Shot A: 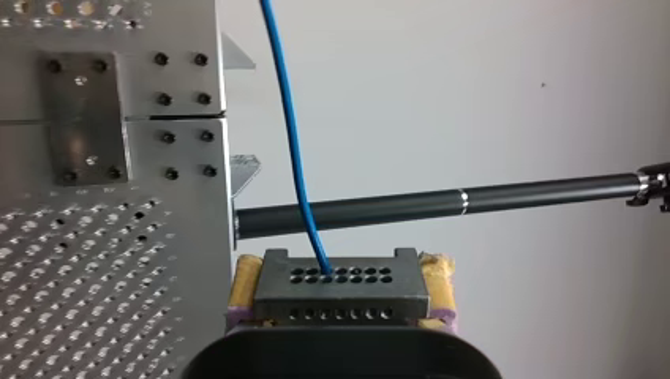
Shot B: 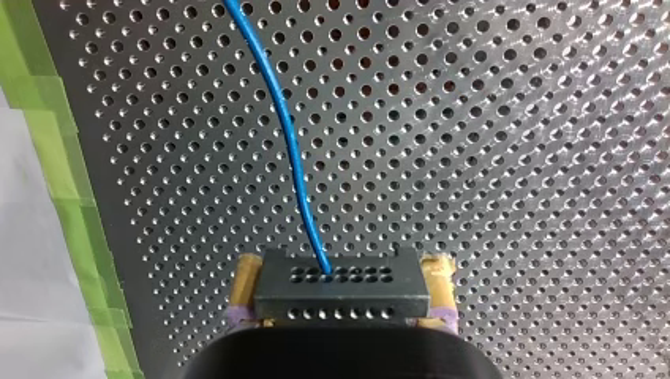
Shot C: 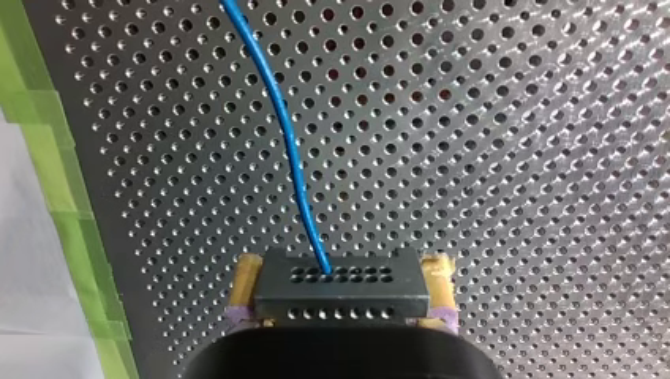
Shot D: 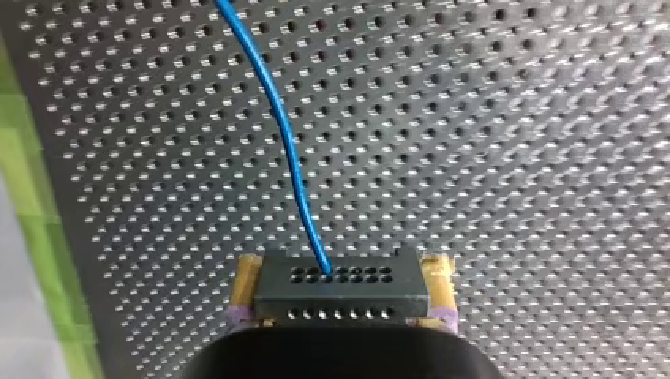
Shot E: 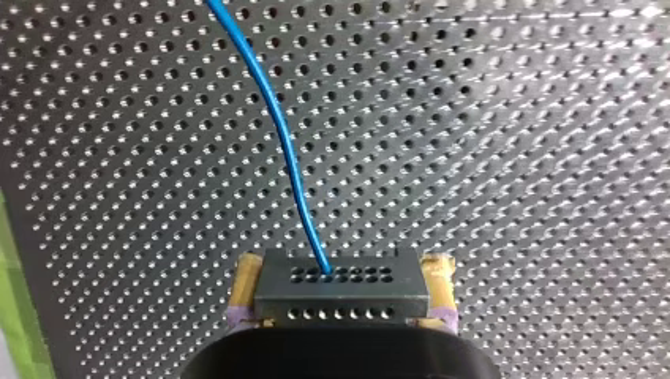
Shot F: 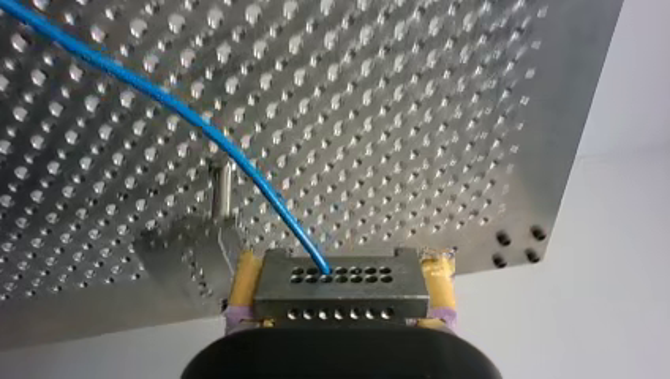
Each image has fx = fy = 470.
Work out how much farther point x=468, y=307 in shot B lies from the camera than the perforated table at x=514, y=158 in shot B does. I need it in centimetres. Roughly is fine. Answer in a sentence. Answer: From the camera, point x=468, y=307 in shot B is more distant than the perforated table at x=514, y=158 in shot B by 8 cm.
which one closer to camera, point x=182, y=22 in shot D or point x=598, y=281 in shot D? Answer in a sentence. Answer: Of point x=182, y=22 in shot D and point x=598, y=281 in shot D, the camera is closer to point x=182, y=22 in shot D.
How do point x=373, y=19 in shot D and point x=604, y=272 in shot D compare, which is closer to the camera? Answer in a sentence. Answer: Between point x=604, y=272 in shot D and point x=373, y=19 in shot D, the nearer to the camera turns out to be point x=373, y=19 in shot D.
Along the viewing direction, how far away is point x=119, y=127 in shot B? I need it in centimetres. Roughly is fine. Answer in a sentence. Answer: Measured from the camera, point x=119, y=127 in shot B is 38 cm away.
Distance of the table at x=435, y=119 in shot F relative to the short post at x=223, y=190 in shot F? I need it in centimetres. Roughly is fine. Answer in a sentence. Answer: The straight-line distance between the short post at x=223, y=190 in shot F and the table at x=435, y=119 in shot F is 16 cm.
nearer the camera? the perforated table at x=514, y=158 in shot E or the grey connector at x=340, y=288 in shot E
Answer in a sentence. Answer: Comparing the perforated table at x=514, y=158 in shot E with the grey connector at x=340, y=288 in shot E, the nearer to the camera is the grey connector.
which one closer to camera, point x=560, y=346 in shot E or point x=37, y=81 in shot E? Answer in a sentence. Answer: Of point x=560, y=346 in shot E and point x=37, y=81 in shot E, nearest the camera position is point x=37, y=81 in shot E.
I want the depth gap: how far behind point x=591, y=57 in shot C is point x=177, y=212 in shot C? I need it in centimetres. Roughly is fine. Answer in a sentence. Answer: Compared with point x=591, y=57 in shot C, point x=177, y=212 in shot C is farther from the lens by 8 cm.
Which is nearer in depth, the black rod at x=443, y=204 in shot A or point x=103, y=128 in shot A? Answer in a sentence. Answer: Out of the black rod at x=443, y=204 in shot A and point x=103, y=128 in shot A, closest to the camera is point x=103, y=128 in shot A.
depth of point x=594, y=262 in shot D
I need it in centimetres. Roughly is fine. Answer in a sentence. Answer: From the lens, point x=594, y=262 in shot D is about 40 cm away.
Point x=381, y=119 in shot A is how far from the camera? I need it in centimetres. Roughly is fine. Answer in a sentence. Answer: From the look of it, point x=381, y=119 in shot A is 118 cm from the camera.
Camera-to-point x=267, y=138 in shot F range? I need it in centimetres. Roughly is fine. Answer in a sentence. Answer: Point x=267, y=138 in shot F sits 34 cm from the camera.
